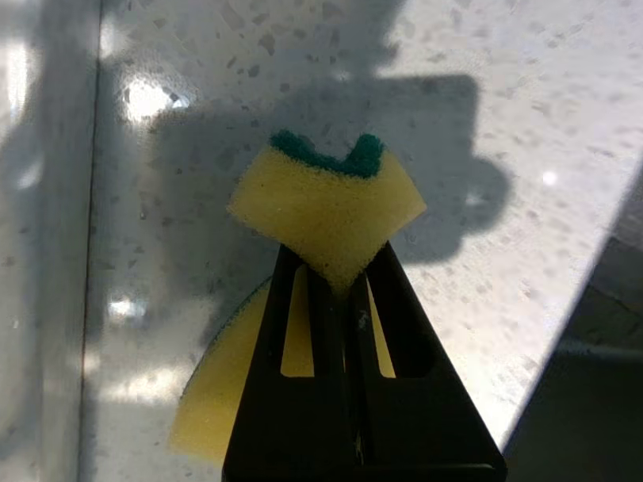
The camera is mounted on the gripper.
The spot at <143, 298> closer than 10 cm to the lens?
No

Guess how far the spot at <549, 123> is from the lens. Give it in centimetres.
14.0 cm

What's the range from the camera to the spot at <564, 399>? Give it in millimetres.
464 mm

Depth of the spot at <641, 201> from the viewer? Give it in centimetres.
42.3 cm

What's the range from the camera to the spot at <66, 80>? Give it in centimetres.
10.1 cm

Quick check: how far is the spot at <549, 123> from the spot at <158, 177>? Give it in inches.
4.1 in

